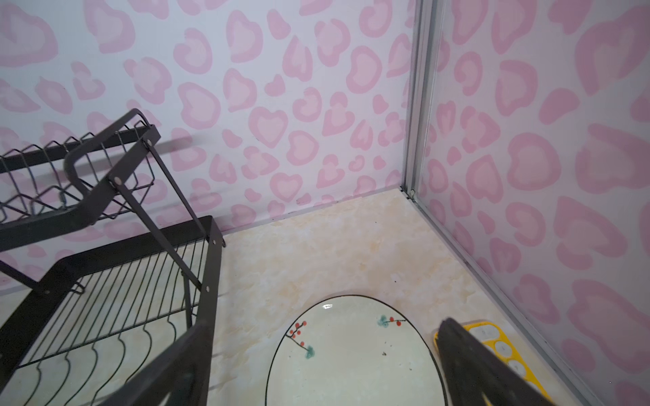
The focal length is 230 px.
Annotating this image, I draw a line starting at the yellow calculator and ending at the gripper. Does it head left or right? left
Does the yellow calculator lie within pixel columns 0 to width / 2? no
